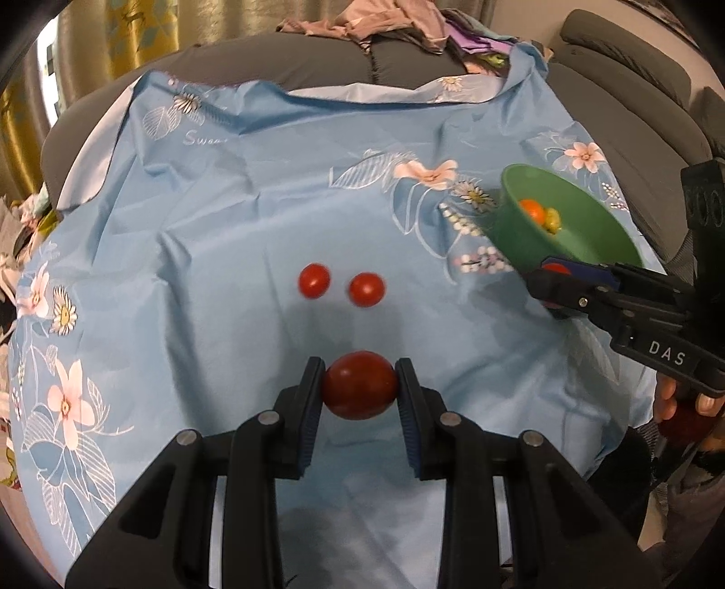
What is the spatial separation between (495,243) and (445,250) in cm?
6.1

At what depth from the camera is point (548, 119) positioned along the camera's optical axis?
51.9 cm

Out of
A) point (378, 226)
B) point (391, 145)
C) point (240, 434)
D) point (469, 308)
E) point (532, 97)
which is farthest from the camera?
point (532, 97)

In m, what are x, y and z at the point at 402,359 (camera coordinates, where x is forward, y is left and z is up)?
(0.115, -0.017, -0.027)

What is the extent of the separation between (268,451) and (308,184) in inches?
10.71

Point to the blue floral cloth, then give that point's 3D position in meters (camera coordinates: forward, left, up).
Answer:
(227, 236), at (0.254, 0.139, 0.061)

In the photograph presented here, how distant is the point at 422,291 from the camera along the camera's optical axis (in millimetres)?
241

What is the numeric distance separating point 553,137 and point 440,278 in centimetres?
64.4

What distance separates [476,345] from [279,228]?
217 millimetres

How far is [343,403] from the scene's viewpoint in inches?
3.89

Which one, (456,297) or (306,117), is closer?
(456,297)

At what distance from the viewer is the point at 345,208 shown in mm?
293

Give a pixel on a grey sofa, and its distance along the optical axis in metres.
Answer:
(317, 59), 0.404 metres

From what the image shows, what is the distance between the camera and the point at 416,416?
7.9cm

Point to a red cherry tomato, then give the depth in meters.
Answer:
(360, 385), 0.099 meters

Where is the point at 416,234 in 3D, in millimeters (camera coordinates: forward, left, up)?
(284, -55, 66)

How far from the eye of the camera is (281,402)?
8.7 cm

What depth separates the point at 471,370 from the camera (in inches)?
7.59

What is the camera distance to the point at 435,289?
9.55 inches

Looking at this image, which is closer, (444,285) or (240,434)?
(240,434)
